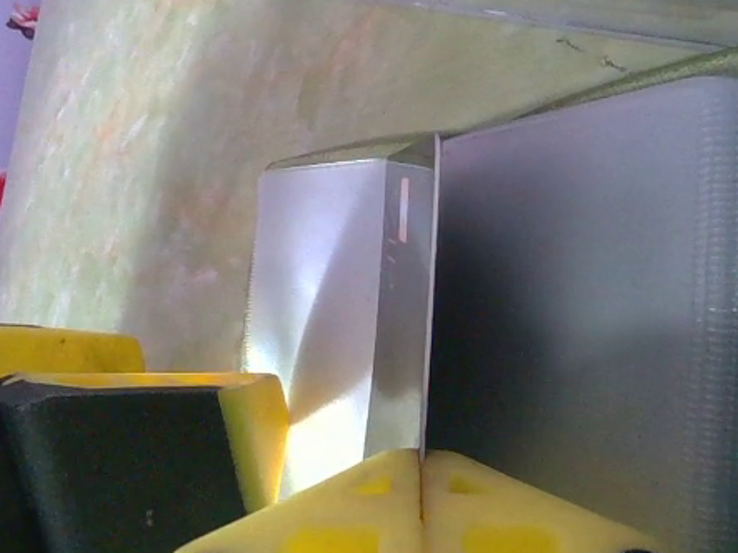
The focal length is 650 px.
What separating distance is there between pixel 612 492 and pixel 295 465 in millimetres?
88

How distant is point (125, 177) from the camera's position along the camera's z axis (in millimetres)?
311

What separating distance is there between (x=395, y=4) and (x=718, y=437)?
0.13 m

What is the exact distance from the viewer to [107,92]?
36.1 centimetres

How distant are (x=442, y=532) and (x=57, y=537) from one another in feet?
0.25

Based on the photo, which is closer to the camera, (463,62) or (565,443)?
(565,443)

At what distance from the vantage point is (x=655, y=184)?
0.09m

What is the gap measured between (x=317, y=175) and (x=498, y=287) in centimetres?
6.3

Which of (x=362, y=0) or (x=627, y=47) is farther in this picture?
(x=362, y=0)

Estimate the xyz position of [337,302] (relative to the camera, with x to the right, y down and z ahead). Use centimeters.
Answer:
(-0.7, 0.6, 15.1)

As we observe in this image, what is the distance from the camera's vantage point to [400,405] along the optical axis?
0.13m

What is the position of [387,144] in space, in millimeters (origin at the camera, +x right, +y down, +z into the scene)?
(4, -32, 153)

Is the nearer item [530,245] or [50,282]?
[530,245]

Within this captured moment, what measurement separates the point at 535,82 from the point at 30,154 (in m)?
0.46

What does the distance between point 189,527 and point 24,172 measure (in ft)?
1.48

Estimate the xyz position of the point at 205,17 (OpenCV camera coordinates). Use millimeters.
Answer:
(-68, -108, 268)

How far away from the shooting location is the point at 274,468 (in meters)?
0.15

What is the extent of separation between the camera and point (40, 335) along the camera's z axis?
22.4cm

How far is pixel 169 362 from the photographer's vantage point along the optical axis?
24.1 cm

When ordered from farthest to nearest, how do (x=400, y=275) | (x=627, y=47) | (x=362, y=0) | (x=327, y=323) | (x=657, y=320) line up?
(x=362, y=0)
(x=327, y=323)
(x=400, y=275)
(x=627, y=47)
(x=657, y=320)

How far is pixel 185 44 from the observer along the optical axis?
0.919 feet

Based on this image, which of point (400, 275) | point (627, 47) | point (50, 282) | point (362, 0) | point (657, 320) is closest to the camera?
point (657, 320)

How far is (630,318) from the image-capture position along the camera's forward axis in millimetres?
90
